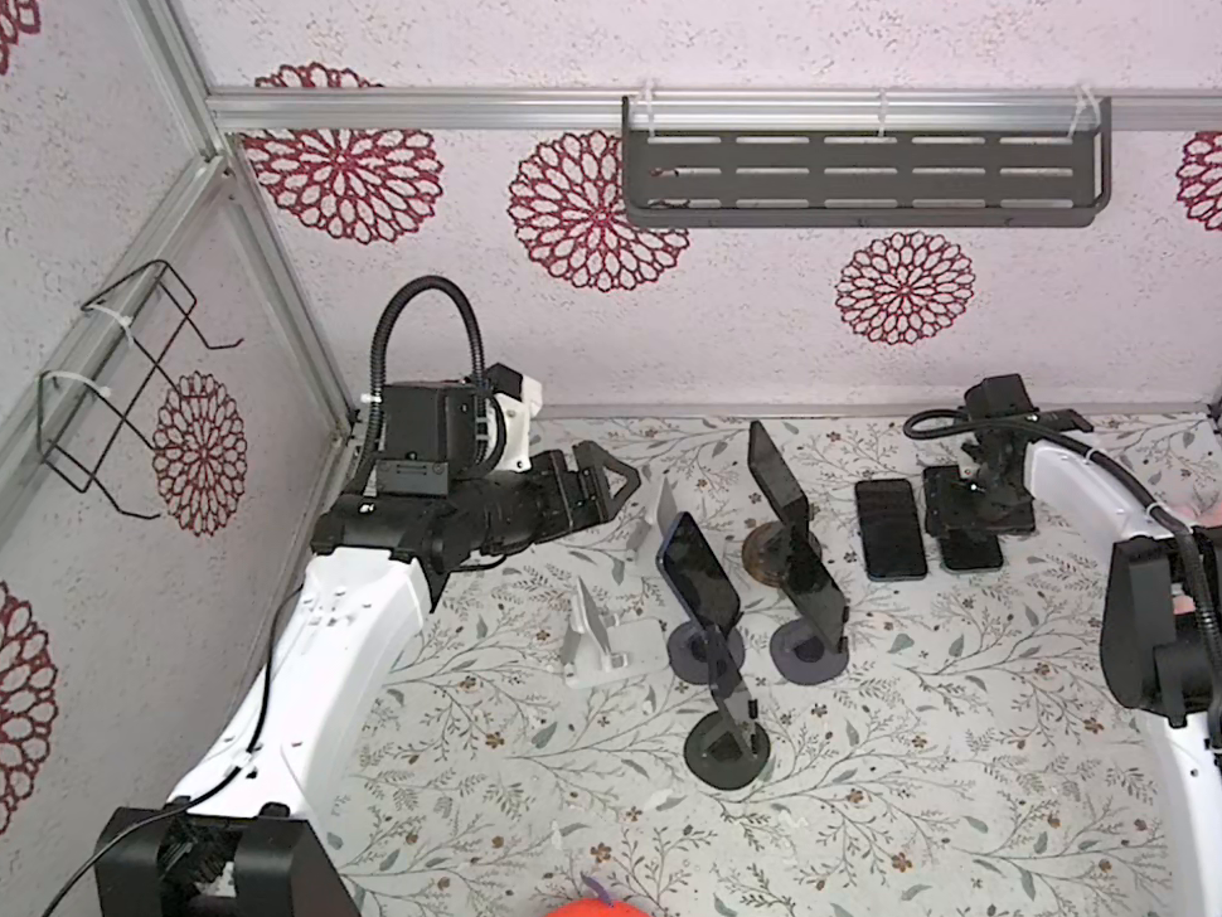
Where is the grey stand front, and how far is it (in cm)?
(723, 751), 91.4 cm
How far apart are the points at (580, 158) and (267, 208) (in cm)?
35.6
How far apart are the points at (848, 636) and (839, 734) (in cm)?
11.0
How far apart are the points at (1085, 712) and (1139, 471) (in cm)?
36.4
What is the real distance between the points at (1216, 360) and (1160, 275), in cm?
18.0
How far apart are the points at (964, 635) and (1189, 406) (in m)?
0.529
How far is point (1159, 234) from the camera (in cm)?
108.9
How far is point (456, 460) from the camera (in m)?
0.656
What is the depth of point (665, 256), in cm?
110.9
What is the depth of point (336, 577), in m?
0.548
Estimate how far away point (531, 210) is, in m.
1.055
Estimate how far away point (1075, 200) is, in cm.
95.8
